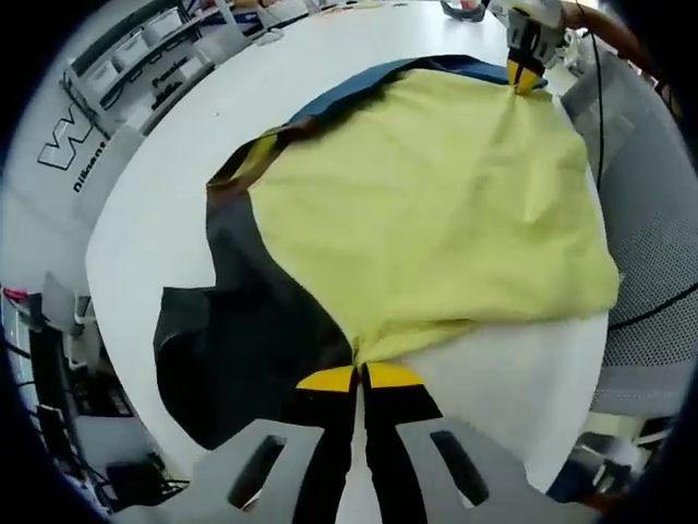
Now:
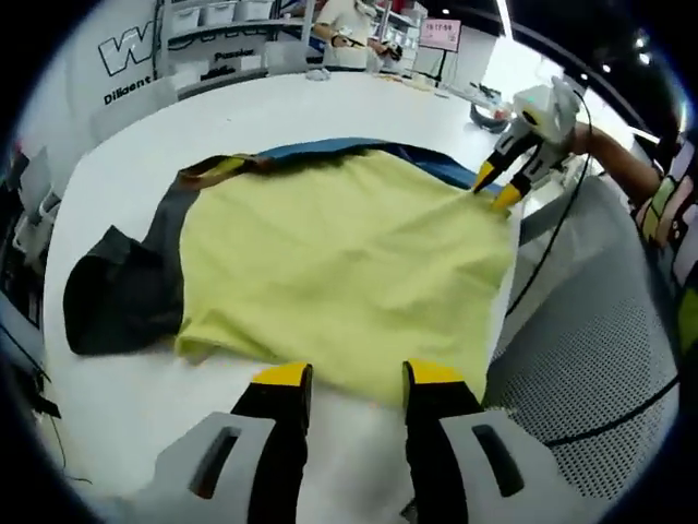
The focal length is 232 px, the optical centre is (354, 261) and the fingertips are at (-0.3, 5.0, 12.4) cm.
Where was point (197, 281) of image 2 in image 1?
[334, 287]
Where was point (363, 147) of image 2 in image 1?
[397, 71]
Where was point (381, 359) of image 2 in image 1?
[551, 274]
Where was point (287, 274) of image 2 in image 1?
[432, 229]
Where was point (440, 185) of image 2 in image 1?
[486, 85]
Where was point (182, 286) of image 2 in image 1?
[317, 304]
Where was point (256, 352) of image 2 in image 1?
[452, 328]
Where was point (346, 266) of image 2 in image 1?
[478, 197]
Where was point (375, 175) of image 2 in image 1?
[426, 94]
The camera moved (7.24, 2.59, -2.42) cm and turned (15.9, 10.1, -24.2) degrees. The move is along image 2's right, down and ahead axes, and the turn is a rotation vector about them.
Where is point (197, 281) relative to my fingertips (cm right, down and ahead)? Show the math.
Same point in image 1: (334, 287)
Lens distortion: too large to triangulate
Depth: about 15.2 cm
Right of the camera: about -12.3 cm
Down from the camera: about 1.5 cm
Offset = (right, down, depth) - fingertips = (-12.3, 1.5, 15.2) - (-0.3, 5.0, 12.4) = (-12.0, -3.5, 2.8) cm
Between the fingers? no
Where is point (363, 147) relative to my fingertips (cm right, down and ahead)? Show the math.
Same point in image 1: (397, 71)
Lens distortion: too large to triangulate
Depth: about 29.2 cm
Right of the camera: about 1.3 cm
Down from the camera: about -15.6 cm
Offset = (right, down, depth) - fingertips = (1.3, -15.6, 29.2) - (-0.3, 5.0, 12.4) = (1.6, -20.6, 16.8) cm
Between the fingers? no
